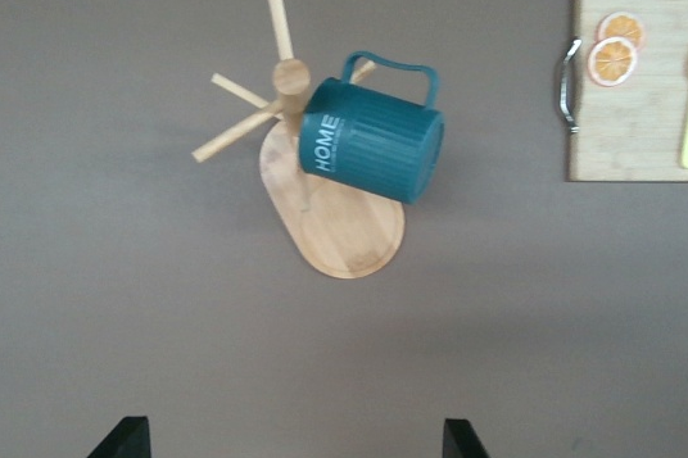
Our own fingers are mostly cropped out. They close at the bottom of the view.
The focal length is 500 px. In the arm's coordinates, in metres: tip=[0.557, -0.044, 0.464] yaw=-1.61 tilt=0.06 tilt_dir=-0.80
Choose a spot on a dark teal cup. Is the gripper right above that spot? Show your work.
Dark teal cup: pixel (372, 140)
Spot straight below the gripper: (304, 294)
Offset right in the image ≈ 0.055 m
Offset up in the image ≈ 0.142 m
Image right, in the arm's axes = (cos(yaw), sin(yaw)) = (cos(-1.61), sin(-1.61)) = (-0.039, -0.999)
Image up, in the arm's axes = (-sin(yaw), cos(yaw)) = (0.999, -0.039)
Move = offset right × image right + offset up × image up = 0.055 × (-0.039, -0.999) + 0.142 × (0.999, -0.039) = (0.140, -0.060) m
New position = tip + move = (0.557, -0.044) + (0.140, -0.060) = (0.697, -0.104) m
Length of the move = √(0.140² + (-0.060)²) = 0.152 m
Lined up (within 0.02 m)? 0.152 ≥ 0.02, so no
